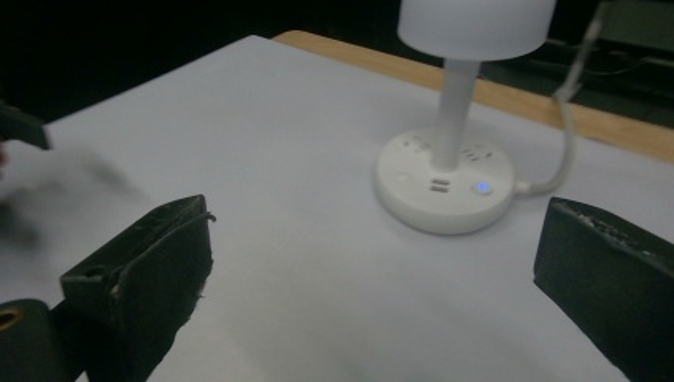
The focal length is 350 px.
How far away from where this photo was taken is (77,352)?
58mm

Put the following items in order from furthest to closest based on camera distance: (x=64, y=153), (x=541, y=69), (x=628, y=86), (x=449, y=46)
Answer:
1. (x=541, y=69)
2. (x=628, y=86)
3. (x=64, y=153)
4. (x=449, y=46)

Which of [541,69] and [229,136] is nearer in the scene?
[229,136]

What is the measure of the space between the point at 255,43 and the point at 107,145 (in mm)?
302

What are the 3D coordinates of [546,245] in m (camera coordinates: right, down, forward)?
(0.050, 0.013, 0.083)

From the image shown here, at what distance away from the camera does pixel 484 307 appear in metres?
0.24

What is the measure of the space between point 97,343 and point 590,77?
7.330 ft

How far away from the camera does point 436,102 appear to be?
0.42 metres

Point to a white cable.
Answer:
(569,145)

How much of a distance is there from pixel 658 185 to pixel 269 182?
0.36 meters

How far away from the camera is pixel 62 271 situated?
0.922ft

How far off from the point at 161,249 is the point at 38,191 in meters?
0.39

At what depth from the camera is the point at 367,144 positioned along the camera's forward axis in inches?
14.77

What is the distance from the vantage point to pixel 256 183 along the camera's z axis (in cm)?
34.1

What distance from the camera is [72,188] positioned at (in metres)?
0.35

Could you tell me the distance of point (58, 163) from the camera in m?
0.38

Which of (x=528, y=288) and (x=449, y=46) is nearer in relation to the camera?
(x=449, y=46)

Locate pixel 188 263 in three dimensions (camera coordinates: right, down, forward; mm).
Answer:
(-33, 16, 76)
